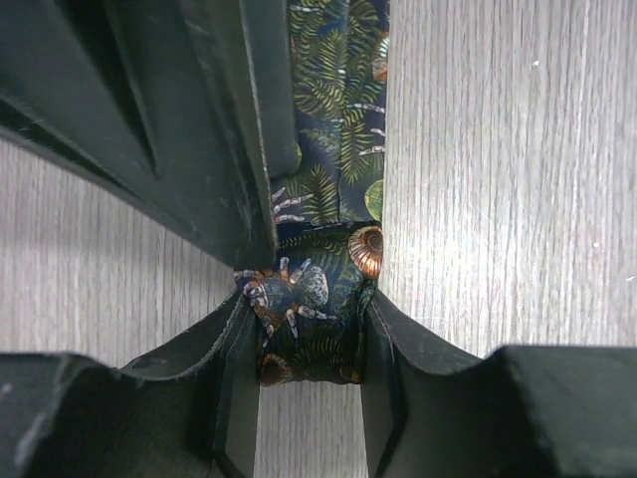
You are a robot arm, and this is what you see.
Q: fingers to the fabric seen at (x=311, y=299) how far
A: roughly 3.2 cm
